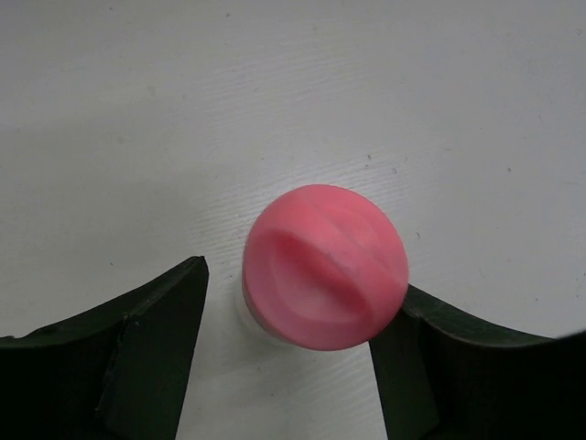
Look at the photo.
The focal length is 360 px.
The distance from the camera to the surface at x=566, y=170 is 0.250 meters.
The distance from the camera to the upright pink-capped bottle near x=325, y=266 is 0.075 meters.
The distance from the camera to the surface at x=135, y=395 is 0.084 meters.
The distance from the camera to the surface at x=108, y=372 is 0.072 meters.
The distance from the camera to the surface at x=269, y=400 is 0.187 meters.
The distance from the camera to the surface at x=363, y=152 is 0.230 meters.
